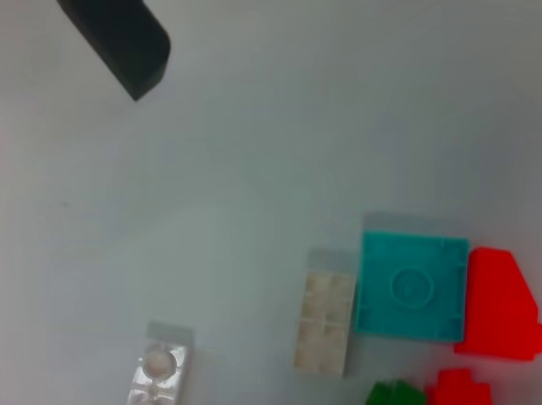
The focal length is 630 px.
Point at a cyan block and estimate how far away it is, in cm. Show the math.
Pixel: (412, 282)
Endpoints: (359, 283), (465, 291)
Size in the image = √((465 − 359)² + (291 − 283)²) = 106 px
Actual size ≈ 3.1 cm
Distance = focal length × actual size / size in the image = 630 × 3.1 / 106 = 18.4 cm
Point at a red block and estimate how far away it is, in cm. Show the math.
Pixel: (502, 327)
Endpoints: (498, 356), (513, 259)
Size in the image = √((513 − 498)² + (356 − 259)²) = 98 px
Actual size ≈ 2.8 cm
Distance = focal length × actual size / size in the image = 630 × 2.8 / 98 = 18.0 cm
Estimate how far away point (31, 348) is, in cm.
20.6
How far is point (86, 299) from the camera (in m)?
0.207
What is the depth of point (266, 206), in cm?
20.7
